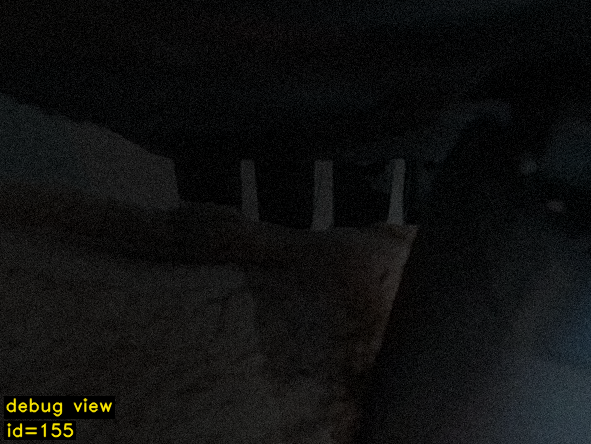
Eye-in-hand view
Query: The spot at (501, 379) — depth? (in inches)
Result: 2.0
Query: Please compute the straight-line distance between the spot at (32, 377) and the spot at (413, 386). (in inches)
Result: 2.1
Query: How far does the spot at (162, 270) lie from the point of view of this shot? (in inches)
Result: 2.7
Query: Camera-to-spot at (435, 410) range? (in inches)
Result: 2.3
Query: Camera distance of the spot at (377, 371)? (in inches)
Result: 2.6
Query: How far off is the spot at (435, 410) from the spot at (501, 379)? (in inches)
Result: 0.5
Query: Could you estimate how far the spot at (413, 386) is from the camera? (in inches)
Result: 2.5
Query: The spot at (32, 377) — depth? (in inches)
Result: 2.8
